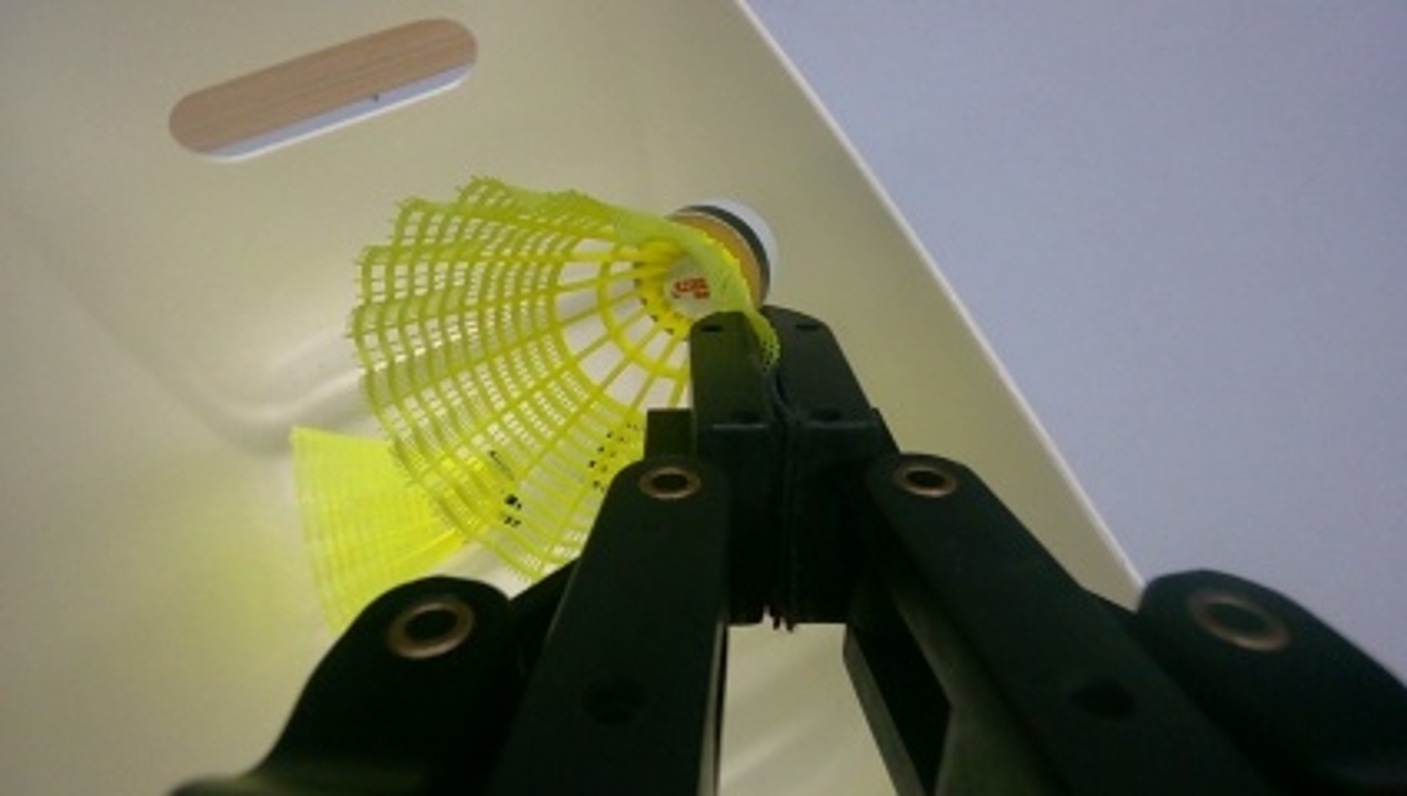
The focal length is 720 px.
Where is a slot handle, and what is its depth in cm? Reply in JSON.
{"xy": [323, 84], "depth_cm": 20.3}
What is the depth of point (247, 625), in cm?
23.5
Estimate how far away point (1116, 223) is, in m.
0.331
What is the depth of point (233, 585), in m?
0.238
